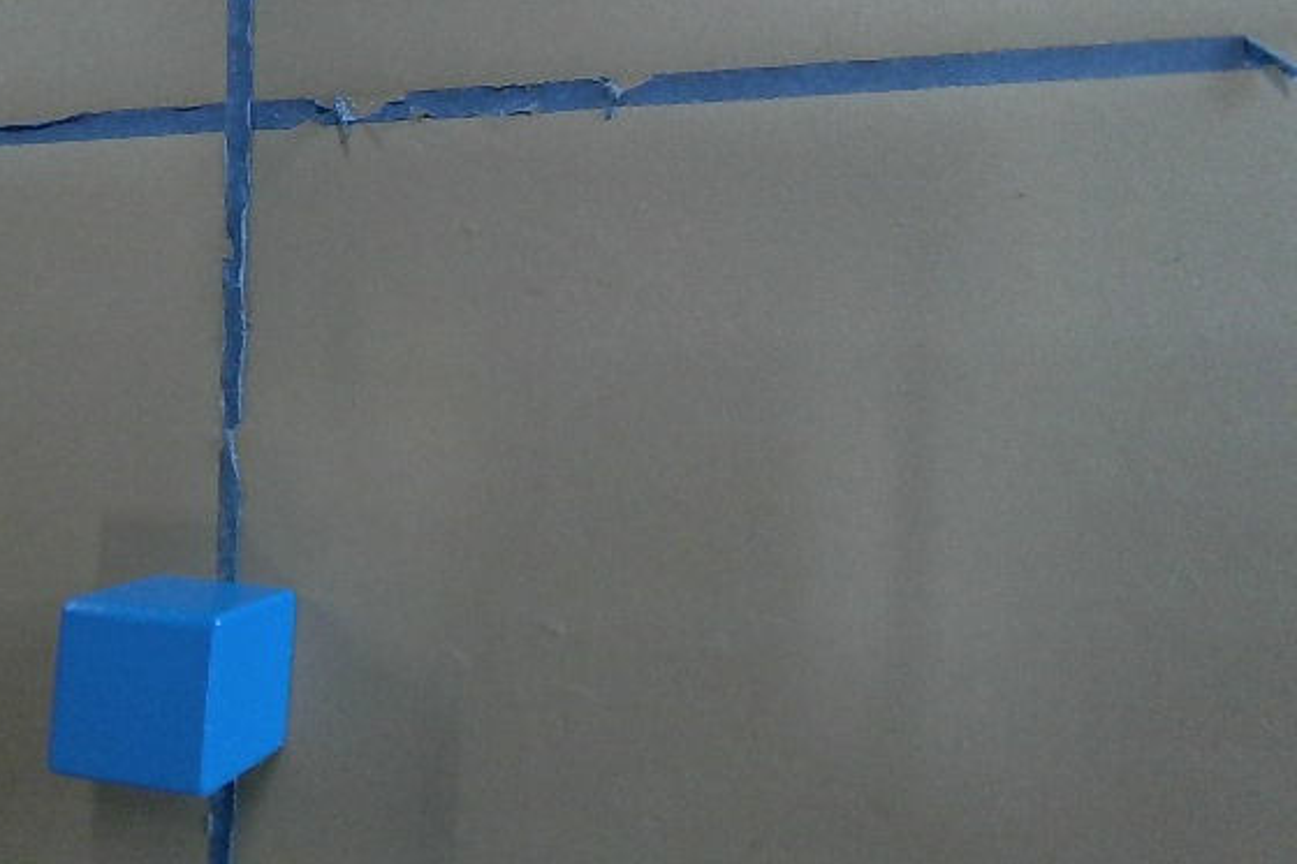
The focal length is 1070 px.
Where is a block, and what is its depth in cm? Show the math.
Location: (172, 663)
Endpoints: (57, 675), (288, 693)
Apparent size = √((288 - 57)² + (693 - 675)²) = 232 px
Physical size ≈ 6.7 cm
Distance from the camera = focal length · physical size / apparent size = 1070 · 6.7 / 232 = 30.9 cm
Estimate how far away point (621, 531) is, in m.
0.325
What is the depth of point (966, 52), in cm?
31.5
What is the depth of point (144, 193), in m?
0.364
